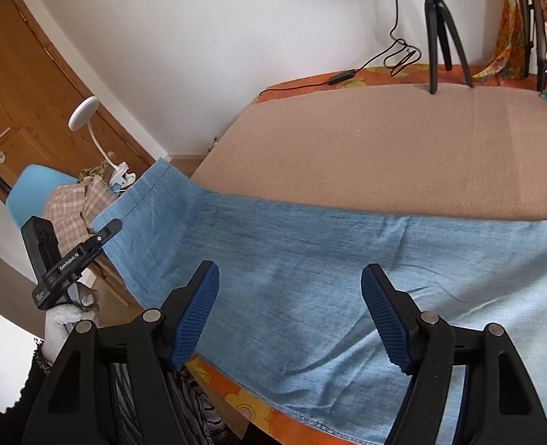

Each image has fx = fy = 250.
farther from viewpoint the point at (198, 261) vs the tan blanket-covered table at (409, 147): the point at (198, 261)
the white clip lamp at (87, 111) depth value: 42.7 cm
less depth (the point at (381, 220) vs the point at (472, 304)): the point at (472, 304)
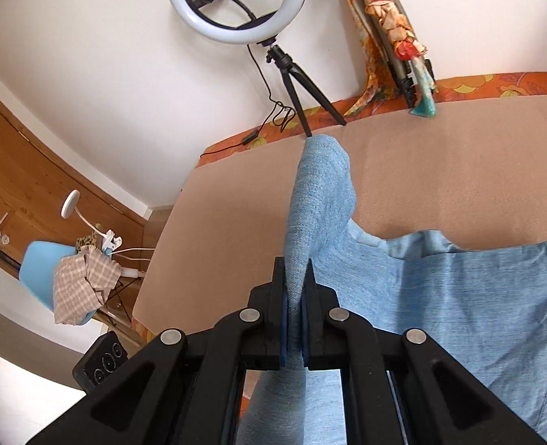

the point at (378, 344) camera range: 6.2 cm
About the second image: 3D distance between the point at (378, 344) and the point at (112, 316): 115.0 cm
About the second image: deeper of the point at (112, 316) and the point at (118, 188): the point at (118, 188)
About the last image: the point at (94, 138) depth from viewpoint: 103.9 cm
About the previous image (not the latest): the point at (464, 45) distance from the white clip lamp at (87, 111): 82.1 cm
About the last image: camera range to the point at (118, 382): 4.8 cm
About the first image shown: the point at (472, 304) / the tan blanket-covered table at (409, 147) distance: 21.7 cm
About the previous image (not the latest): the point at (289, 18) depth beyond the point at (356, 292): 20.2 cm
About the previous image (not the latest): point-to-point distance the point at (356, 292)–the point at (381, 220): 8.2 cm
